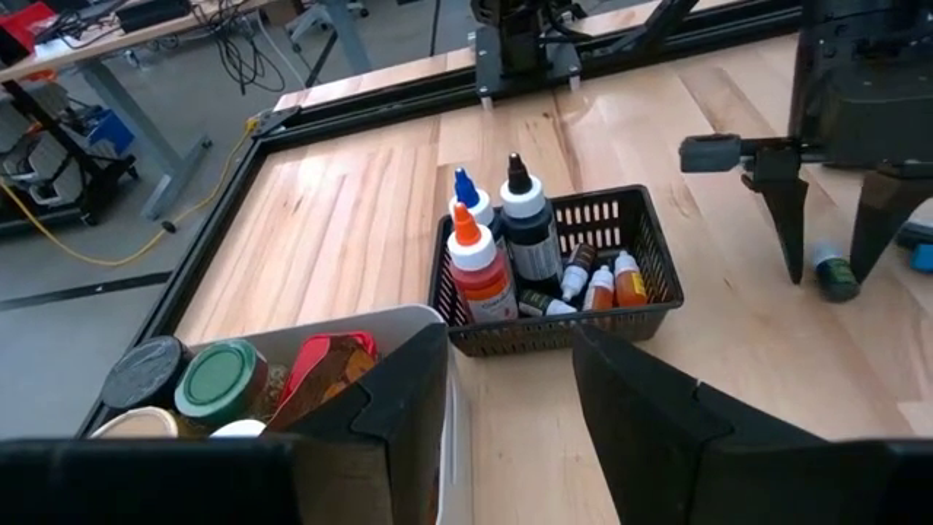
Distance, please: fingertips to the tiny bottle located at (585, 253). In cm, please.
25.5

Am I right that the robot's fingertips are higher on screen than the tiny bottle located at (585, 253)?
no

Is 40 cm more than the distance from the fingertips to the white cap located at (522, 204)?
yes

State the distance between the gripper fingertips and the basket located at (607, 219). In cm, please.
26.4

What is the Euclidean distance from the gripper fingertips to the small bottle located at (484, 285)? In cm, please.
18.0

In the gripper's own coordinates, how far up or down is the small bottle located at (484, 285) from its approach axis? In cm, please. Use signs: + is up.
-5.4

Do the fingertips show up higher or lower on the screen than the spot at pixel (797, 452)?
higher

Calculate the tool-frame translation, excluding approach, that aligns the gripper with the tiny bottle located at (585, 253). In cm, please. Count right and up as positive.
(7.4, -5.5)

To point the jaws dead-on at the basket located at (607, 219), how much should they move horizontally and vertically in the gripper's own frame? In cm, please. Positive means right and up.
(9.1, -3.2)

